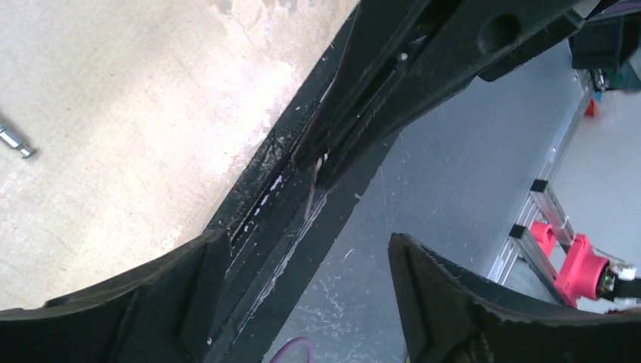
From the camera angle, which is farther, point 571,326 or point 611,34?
point 611,34

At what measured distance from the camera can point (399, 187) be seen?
1.496 feet

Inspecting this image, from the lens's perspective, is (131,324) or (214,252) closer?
(131,324)

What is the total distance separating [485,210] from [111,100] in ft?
1.963

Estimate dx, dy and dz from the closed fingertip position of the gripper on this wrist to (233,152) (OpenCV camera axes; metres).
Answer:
(-0.083, -0.056, 0.172)

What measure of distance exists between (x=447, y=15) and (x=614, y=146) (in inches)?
128.23

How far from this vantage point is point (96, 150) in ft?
0.839

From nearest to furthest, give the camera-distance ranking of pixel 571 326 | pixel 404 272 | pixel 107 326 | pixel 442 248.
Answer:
pixel 571 326
pixel 107 326
pixel 404 272
pixel 442 248

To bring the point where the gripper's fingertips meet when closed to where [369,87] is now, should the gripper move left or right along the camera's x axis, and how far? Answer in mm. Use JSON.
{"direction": "right", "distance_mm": 21}

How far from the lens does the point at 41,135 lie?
235mm

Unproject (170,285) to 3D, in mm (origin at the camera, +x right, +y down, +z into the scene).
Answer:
(-43, 28, 90)

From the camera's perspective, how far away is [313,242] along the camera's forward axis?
385 millimetres

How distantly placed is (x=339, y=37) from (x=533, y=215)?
62.5 centimetres

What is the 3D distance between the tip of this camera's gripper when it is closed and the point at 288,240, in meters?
0.225

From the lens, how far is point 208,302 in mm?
120

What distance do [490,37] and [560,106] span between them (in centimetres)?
81.0

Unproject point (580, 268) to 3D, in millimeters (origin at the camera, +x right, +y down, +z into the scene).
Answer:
(638, 210, 805)

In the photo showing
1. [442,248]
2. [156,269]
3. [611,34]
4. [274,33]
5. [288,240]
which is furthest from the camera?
[611,34]

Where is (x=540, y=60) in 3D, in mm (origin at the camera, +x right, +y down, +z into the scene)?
(416, -239, 623)

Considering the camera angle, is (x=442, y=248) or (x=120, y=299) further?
(x=442, y=248)

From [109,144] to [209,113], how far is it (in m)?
0.085

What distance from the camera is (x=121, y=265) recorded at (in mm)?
280

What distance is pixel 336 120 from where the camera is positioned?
0.349ft

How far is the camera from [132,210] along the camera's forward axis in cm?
27.8

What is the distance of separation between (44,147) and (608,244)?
9.491 ft

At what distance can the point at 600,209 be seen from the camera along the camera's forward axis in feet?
7.550

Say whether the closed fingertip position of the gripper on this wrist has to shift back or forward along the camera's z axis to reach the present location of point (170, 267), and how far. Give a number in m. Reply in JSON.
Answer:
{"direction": "back", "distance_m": 0.054}
